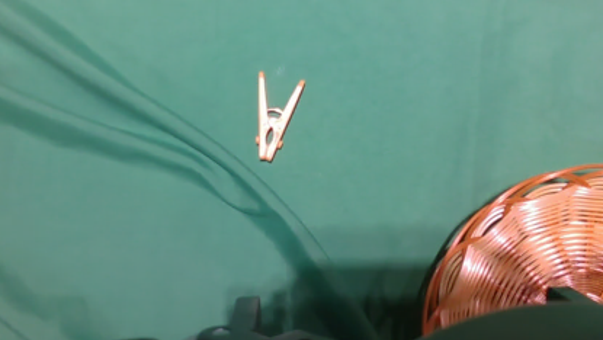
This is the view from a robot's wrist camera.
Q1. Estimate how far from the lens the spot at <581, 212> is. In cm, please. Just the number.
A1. 40.7

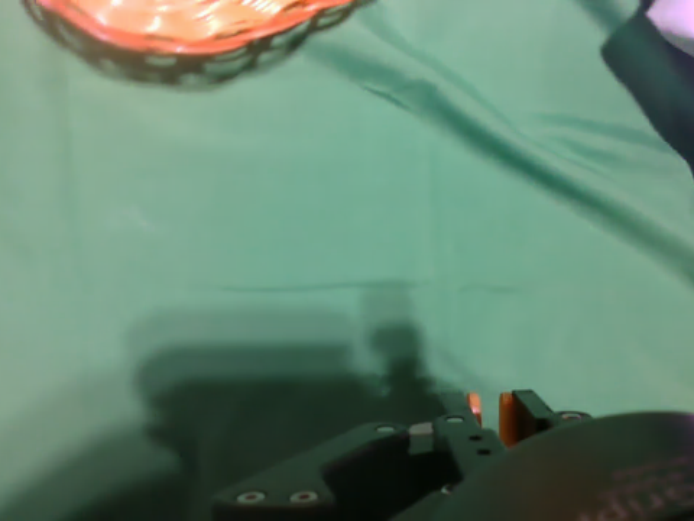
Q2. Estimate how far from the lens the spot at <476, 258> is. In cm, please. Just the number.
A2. 35.1

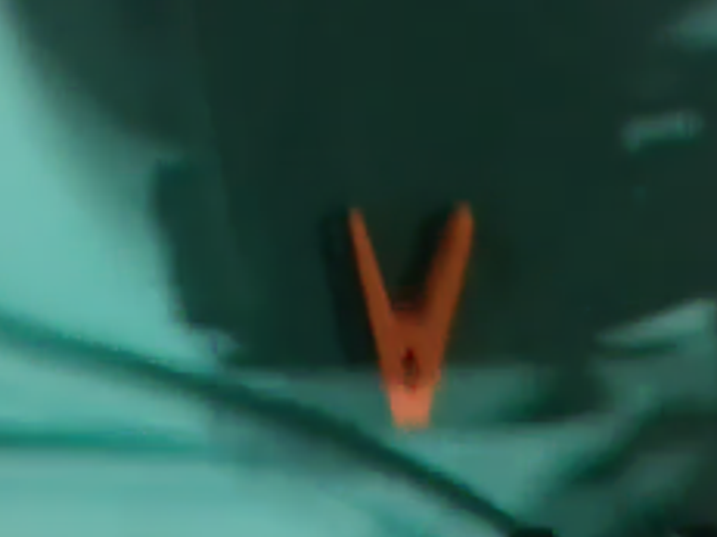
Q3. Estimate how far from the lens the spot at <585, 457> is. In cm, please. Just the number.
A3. 37.4

